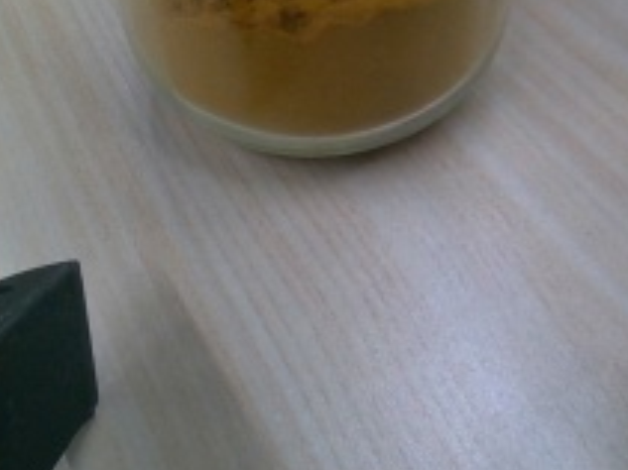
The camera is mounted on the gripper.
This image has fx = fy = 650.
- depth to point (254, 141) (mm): 116
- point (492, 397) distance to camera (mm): 101
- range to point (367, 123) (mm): 112
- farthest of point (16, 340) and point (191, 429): point (191, 429)
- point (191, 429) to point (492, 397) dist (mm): 48
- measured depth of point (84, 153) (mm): 127
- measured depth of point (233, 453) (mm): 99
